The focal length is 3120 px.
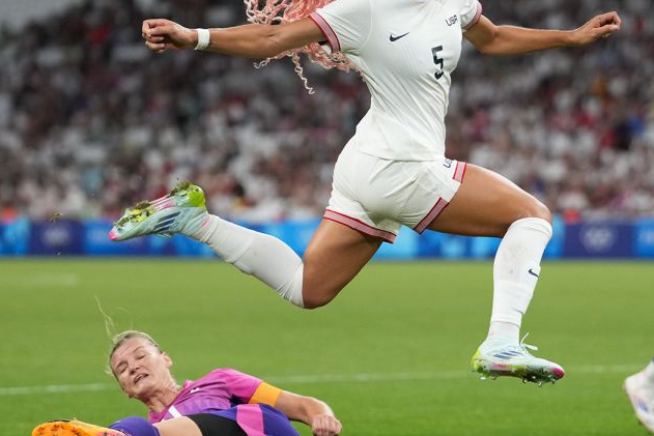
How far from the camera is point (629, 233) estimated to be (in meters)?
63.1

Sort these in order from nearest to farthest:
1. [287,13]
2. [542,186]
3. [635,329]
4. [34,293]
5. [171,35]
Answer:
[171,35]
[287,13]
[635,329]
[34,293]
[542,186]

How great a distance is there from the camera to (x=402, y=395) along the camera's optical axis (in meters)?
22.6

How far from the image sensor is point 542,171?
67.6 metres

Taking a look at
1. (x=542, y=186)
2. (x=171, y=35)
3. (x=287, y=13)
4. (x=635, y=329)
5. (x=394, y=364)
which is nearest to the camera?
(x=171, y=35)

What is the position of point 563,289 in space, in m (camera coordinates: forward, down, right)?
(45.39, 1.04, 3.44)

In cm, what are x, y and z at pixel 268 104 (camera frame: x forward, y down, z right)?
(7826, -285, -145)

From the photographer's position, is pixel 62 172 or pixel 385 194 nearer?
pixel 385 194

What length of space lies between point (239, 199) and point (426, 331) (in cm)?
3822

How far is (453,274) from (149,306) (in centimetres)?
1446

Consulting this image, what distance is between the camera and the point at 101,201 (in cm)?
7605

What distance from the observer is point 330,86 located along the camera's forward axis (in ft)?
254

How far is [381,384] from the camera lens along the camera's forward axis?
2378 cm

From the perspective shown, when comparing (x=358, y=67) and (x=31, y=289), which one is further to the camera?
(x=31, y=289)

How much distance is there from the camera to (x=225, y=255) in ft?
48.1

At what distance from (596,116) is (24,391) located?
46.9m

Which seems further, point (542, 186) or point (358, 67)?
point (542, 186)

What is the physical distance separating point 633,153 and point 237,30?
175 feet

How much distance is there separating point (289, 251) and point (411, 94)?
98cm

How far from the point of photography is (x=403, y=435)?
18523mm

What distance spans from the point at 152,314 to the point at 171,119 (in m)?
42.6

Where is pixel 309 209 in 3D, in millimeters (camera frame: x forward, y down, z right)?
(69100, -183, -389)

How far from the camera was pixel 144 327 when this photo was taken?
110ft
